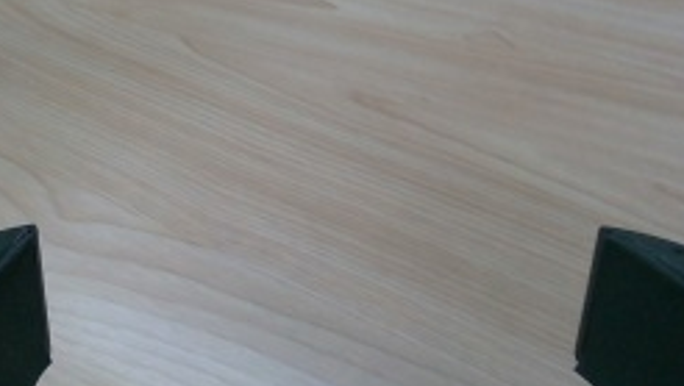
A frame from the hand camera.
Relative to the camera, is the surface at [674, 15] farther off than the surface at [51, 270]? Yes
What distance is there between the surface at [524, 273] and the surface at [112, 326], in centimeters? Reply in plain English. 13.6 centimeters
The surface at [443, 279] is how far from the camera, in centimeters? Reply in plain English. Roughly 20.3 centimeters.
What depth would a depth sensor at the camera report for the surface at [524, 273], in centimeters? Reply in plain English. About 20.3 centimeters from the camera.
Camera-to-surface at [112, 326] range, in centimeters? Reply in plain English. Looks like 19.3 centimeters.
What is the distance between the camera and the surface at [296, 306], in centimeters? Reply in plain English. It's about 19.7 centimeters away.
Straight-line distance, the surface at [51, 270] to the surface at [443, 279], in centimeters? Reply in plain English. My estimate is 13.8 centimeters.
